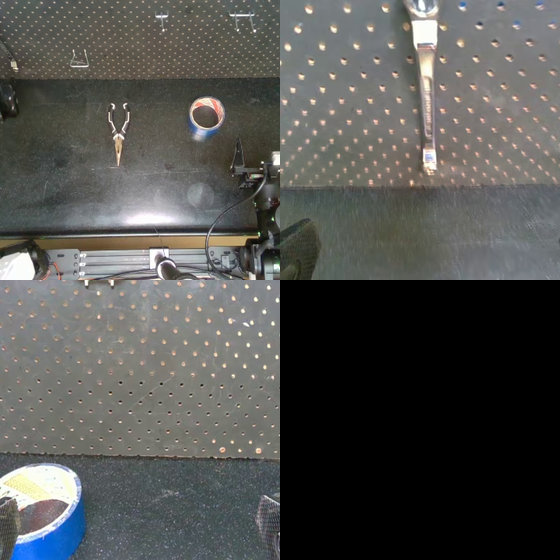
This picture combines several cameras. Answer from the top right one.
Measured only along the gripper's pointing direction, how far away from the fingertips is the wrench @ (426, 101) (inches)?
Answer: 5.5 in
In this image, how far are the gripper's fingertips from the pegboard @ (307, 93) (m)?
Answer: 0.184 m
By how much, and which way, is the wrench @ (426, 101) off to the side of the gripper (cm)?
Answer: left 1.6 cm
